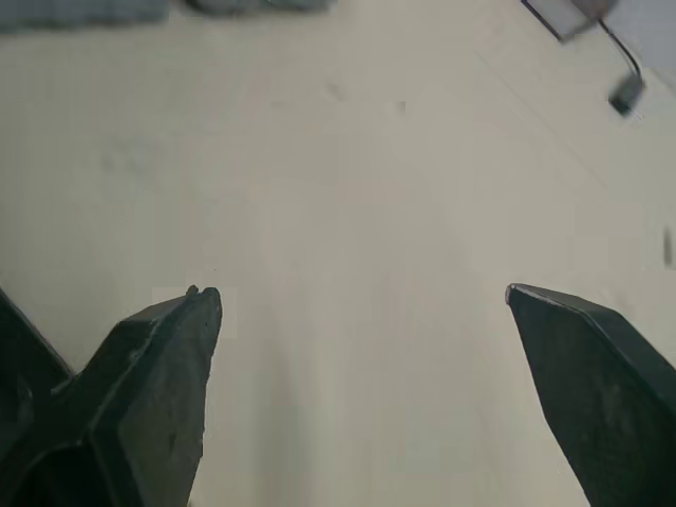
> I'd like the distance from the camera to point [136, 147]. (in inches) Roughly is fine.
roughly 7 in
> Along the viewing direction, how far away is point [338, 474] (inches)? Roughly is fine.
roughly 6 in
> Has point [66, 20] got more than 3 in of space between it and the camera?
yep
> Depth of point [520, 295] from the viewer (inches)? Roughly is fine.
roughly 4 in
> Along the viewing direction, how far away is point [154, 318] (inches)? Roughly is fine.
roughly 3 in
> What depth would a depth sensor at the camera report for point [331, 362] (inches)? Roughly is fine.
roughly 7 in
